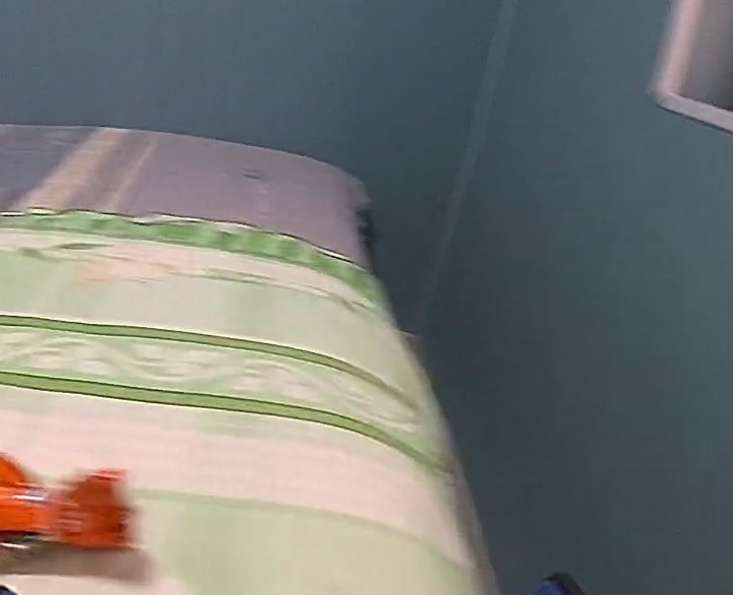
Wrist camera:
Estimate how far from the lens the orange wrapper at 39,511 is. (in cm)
28.6
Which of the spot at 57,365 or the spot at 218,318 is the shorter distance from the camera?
spot at 57,365
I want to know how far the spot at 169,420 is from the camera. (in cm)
42.4
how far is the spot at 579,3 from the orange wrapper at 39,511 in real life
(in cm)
127.3
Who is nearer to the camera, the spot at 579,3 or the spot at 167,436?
spot at 167,436
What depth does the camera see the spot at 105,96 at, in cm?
150.9
